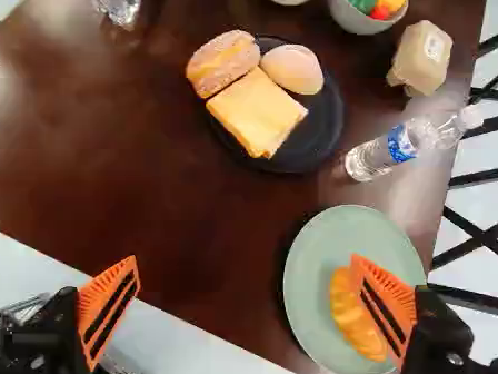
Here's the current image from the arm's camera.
* **the croissant to the sandwich-like slice dist:** 32.9 centimetres
* **object width the small beige box:** 10.1 centimetres
* **the black plate @ x=321, y=135 or the croissant nearer camera:** the croissant
